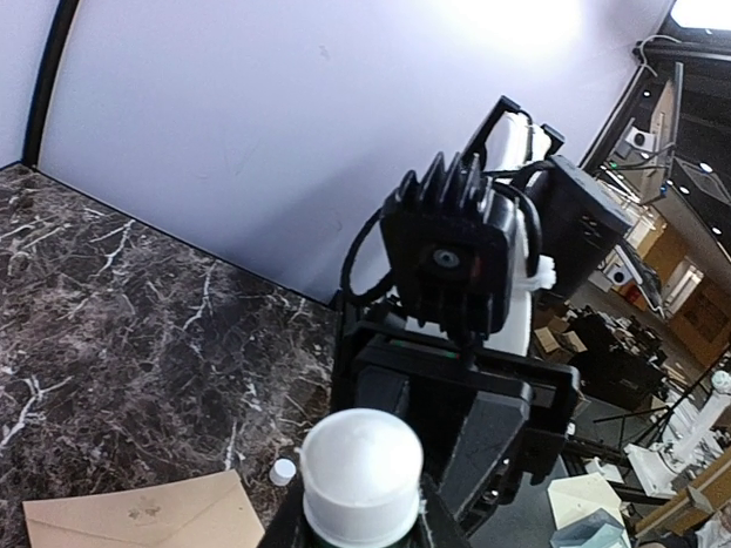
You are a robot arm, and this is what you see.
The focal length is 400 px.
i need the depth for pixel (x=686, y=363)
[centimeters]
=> About 367.7 cm from the camera.
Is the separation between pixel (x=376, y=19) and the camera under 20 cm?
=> Nope.
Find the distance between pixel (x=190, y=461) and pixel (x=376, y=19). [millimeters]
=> roughly 665 mm
